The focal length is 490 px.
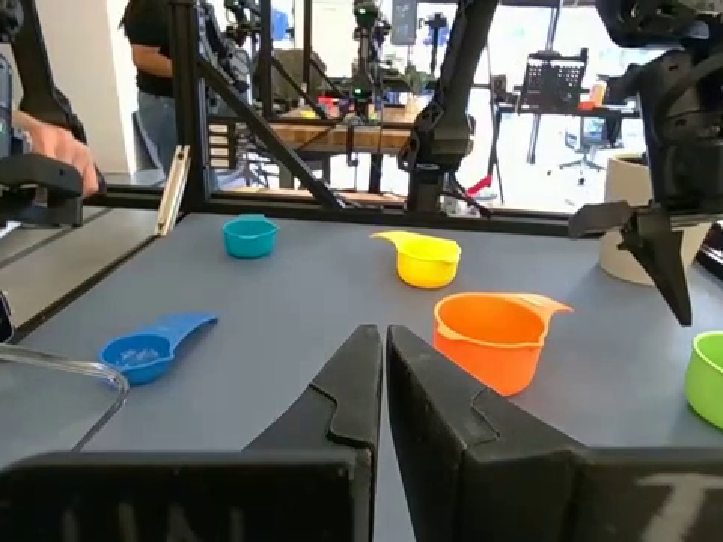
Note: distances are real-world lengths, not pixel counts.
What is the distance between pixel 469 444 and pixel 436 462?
13mm

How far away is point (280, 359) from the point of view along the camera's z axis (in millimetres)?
415

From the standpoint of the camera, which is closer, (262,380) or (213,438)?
(213,438)

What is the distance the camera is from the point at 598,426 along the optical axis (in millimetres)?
355

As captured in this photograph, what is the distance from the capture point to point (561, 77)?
3304 millimetres

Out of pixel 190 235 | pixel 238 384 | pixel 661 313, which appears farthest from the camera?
pixel 190 235

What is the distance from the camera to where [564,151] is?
11.657 ft

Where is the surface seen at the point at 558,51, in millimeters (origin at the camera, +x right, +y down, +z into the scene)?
(1260, -1408, 3235)

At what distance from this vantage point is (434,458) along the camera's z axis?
0.07 m

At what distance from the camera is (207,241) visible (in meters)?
0.68

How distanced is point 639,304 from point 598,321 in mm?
78

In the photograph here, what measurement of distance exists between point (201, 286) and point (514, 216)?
1.655ft

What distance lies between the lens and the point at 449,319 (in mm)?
406

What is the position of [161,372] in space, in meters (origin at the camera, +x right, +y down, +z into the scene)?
(-0.153, 0.078, 0.374)

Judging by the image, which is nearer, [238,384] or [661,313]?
[238,384]

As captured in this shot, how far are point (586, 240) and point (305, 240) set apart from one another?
1.390 ft

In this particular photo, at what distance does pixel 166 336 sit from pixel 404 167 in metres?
0.48

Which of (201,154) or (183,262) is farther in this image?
(201,154)

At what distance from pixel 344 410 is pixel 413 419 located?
19mm

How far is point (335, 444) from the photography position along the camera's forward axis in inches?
2.37

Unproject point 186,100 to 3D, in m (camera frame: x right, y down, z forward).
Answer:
(-0.260, -0.252, 0.729)

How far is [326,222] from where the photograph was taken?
79.0 centimetres

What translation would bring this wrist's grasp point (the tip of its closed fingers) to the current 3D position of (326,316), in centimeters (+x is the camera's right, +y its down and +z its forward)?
(-4.3, 2.5, 38.2)

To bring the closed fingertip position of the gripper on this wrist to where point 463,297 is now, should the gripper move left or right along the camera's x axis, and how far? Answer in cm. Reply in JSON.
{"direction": "right", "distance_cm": 7.5}

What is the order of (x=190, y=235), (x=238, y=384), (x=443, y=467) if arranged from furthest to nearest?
(x=190, y=235)
(x=238, y=384)
(x=443, y=467)

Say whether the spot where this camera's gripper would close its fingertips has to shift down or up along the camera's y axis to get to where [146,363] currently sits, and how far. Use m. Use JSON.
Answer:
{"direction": "down", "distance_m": 0.049}

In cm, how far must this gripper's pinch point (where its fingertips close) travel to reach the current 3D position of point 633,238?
32.8
